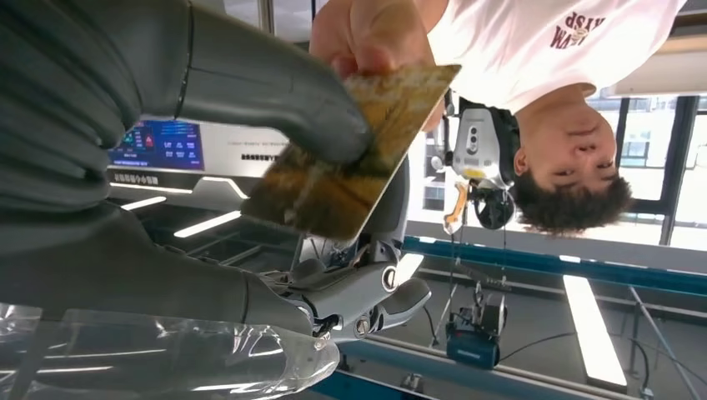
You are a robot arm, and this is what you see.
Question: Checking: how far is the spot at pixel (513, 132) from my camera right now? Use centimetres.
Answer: 185.1 cm

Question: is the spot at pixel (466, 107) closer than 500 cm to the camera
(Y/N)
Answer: Y

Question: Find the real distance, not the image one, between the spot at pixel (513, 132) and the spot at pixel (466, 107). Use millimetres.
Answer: 293 mm

